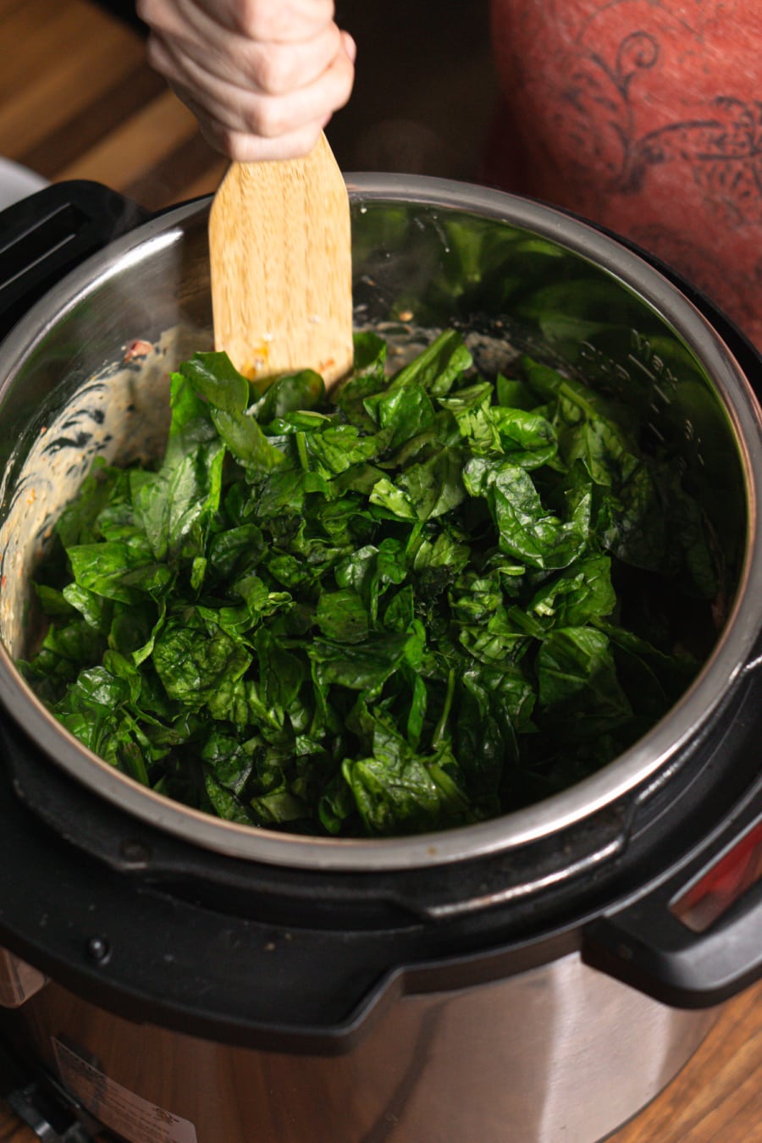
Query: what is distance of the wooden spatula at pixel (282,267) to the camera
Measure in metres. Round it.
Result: About 0.66 metres.
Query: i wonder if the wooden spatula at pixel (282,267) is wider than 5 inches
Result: No.
